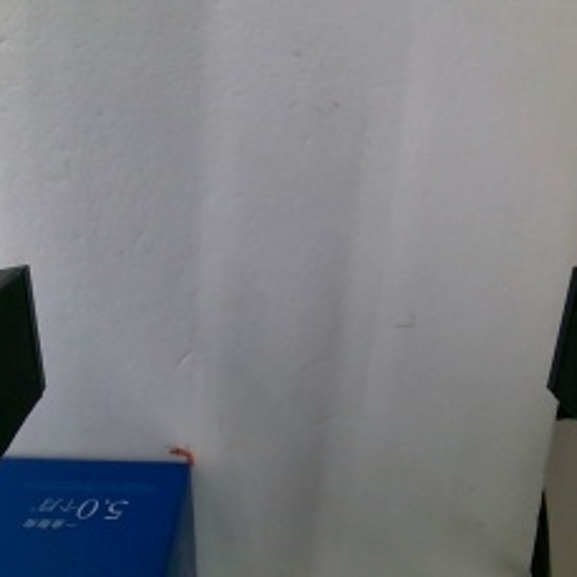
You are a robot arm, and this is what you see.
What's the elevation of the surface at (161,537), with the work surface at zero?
4.2 centimeters
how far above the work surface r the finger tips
8.4 centimeters
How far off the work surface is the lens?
19.1 centimeters
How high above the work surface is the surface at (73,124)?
0.0 centimeters
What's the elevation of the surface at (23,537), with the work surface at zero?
4.3 centimeters
